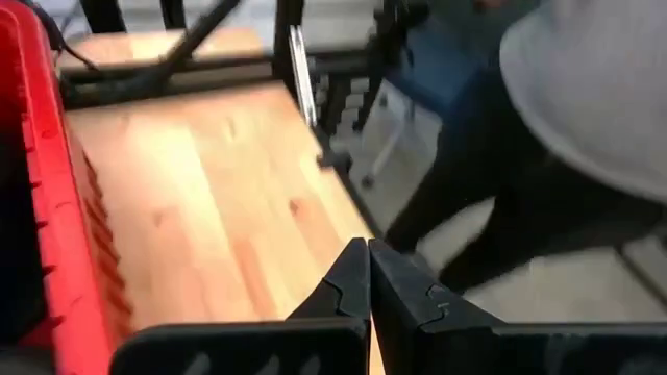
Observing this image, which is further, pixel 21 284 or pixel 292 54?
pixel 292 54

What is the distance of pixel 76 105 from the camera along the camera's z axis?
1.613 feet

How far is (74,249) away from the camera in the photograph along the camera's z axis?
0.193 metres

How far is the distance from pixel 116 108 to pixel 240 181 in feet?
0.749

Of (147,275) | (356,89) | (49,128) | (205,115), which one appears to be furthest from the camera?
(356,89)

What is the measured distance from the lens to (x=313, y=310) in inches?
2.44

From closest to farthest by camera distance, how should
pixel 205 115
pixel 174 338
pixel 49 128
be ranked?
pixel 174 338, pixel 49 128, pixel 205 115

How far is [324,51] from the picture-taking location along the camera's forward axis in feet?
2.250

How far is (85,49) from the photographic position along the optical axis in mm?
553

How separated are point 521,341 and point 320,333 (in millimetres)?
22

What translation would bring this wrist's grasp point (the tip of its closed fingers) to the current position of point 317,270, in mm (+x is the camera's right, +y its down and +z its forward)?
(-35, 84, 330)

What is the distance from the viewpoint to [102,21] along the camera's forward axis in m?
0.738

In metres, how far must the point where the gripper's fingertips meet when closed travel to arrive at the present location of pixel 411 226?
1.004

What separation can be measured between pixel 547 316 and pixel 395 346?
1.739 meters

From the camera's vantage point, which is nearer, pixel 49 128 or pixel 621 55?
pixel 49 128

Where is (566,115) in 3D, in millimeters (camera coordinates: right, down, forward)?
(376, -124, 545)

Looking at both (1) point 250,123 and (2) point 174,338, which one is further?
(1) point 250,123

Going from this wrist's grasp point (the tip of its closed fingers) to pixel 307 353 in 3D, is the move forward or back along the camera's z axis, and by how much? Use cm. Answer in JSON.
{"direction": "back", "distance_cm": 7.3}

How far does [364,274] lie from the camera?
7.8 cm

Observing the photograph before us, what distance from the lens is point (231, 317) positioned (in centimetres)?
38.4

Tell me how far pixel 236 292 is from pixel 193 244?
0.083 metres

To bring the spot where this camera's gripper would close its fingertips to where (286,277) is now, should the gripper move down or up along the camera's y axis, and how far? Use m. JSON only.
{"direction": "down", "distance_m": 0.090}

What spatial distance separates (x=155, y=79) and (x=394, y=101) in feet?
5.360

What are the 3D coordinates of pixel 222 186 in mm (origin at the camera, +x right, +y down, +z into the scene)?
(-162, -6, 480)

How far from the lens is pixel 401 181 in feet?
5.535

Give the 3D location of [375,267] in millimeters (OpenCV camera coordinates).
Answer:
(10, 19, 86)

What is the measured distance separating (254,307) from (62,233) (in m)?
0.238
